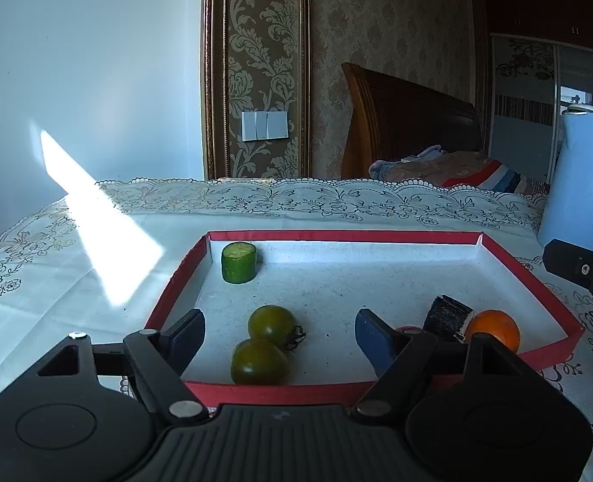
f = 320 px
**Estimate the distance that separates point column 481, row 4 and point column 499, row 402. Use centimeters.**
Roughly 356.8 centimeters

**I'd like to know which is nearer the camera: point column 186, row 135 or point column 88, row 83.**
Point column 88, row 83

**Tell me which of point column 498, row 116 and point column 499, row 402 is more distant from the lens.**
Point column 498, row 116

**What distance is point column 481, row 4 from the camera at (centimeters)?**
Roughly 207.8 centimeters

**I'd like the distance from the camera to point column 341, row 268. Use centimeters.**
Roughly 31.9 centimeters

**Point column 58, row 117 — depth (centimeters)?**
Roughly 59.2 centimeters

